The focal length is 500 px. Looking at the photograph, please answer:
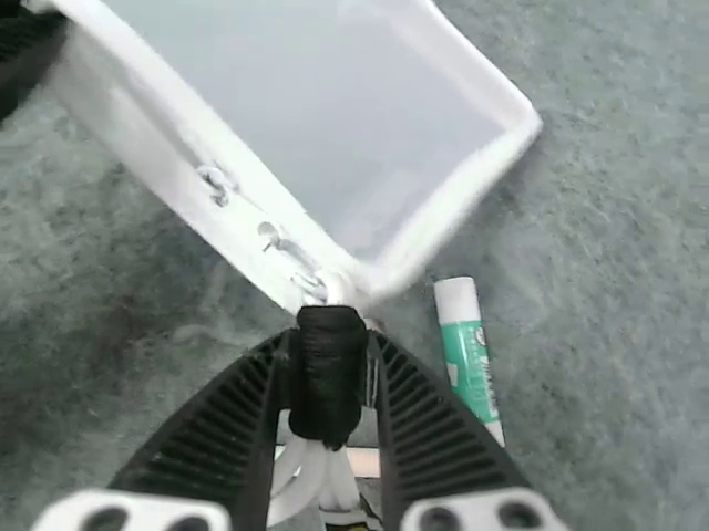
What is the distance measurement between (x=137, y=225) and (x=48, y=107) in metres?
0.08

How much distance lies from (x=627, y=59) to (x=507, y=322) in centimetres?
19.3

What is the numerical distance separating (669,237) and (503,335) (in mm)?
118

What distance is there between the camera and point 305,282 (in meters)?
0.14

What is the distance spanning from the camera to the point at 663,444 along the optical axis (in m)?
0.25

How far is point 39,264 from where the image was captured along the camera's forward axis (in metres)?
0.23

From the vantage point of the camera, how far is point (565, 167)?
0.942ft

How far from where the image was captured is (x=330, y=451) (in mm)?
131

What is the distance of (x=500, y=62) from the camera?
0.30 m

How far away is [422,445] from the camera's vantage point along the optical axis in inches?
3.66

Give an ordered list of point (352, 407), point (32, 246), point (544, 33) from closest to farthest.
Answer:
point (352, 407)
point (32, 246)
point (544, 33)

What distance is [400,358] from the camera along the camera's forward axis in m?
0.12

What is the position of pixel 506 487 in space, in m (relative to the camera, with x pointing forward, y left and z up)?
(0.082, -0.023, -0.036)

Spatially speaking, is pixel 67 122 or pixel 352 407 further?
pixel 67 122

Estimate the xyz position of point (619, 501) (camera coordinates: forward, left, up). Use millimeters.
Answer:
(242, -124, -114)

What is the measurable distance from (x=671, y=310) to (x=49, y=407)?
31.2cm

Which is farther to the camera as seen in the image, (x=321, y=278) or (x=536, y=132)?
(x=536, y=132)

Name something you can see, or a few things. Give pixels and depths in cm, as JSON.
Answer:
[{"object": "green-and-white glue stick", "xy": [471, 358], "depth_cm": 23.2}]
